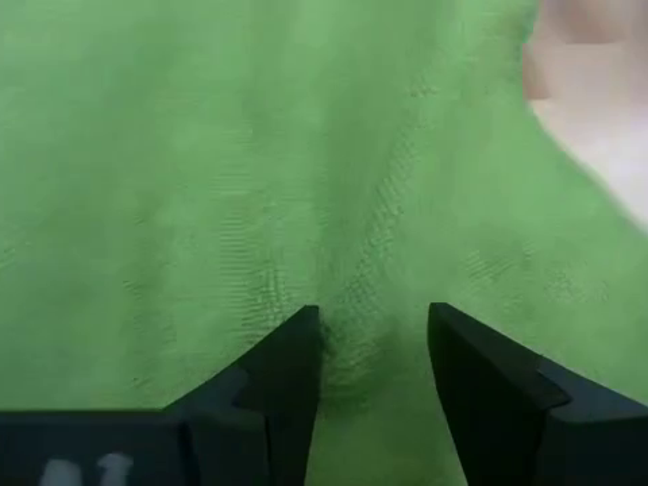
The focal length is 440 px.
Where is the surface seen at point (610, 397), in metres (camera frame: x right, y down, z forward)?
(0.040, 0.022, 0.060)

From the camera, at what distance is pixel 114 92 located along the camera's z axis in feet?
0.441

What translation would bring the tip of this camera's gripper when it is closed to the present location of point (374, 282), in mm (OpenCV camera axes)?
(1, -9, 8)

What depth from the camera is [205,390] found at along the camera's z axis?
0.210 ft

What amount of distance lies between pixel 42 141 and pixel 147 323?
2.49 inches

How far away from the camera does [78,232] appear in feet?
0.382

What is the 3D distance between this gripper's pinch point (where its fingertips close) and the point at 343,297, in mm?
11

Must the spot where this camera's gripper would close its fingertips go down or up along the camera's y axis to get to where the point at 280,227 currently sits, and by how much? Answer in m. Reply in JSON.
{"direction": "up", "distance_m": 0.024}

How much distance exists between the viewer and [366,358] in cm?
11.0

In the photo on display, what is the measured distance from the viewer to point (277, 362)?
7.3 centimetres

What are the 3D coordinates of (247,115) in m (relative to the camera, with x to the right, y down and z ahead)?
(-0.024, -0.040, 0.136)

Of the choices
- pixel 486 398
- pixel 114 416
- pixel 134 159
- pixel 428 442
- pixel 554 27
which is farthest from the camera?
pixel 554 27

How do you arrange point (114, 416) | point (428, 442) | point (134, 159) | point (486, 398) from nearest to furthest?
point (114, 416), point (486, 398), point (428, 442), point (134, 159)

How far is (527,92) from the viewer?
157 millimetres

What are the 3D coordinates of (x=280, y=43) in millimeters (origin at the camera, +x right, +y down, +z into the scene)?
(-15, -68, 149)

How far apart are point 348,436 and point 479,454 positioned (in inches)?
1.41

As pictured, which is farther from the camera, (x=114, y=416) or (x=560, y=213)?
(x=560, y=213)

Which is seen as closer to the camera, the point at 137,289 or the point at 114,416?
the point at 114,416

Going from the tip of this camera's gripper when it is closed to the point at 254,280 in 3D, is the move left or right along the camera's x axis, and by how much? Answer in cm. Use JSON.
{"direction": "left", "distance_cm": 3.0}

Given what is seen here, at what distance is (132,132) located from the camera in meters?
0.130

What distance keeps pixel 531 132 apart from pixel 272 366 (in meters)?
0.125

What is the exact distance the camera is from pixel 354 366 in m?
0.109

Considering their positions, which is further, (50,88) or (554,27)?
(554,27)

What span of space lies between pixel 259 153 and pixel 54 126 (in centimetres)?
6.0

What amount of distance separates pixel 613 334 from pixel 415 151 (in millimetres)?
78

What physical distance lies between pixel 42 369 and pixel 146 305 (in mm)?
27

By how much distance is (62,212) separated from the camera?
118 mm
